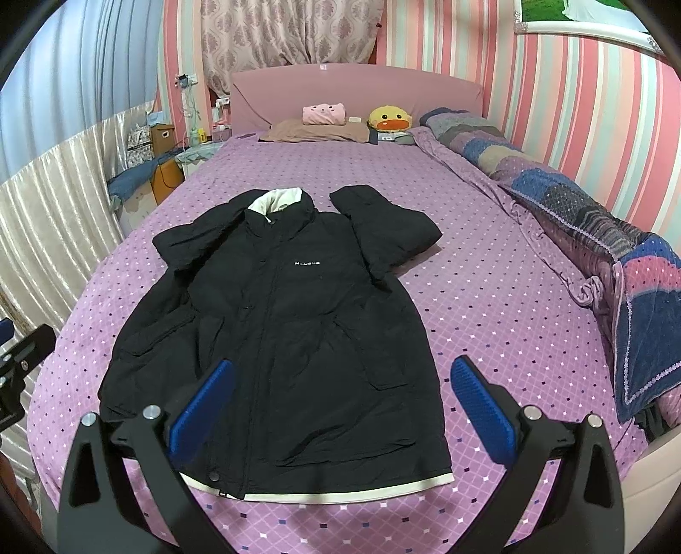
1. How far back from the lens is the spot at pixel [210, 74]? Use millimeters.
That's 1386 millimeters.
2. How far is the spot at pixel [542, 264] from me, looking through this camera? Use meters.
About 0.615 meters from the camera.
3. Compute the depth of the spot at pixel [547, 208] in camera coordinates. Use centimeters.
65.1 centimeters or so.
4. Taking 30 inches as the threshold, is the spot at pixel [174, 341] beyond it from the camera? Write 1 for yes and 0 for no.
0
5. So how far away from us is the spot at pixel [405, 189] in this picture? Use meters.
Roughly 0.916 meters.
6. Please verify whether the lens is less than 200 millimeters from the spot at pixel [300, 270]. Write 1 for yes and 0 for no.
0
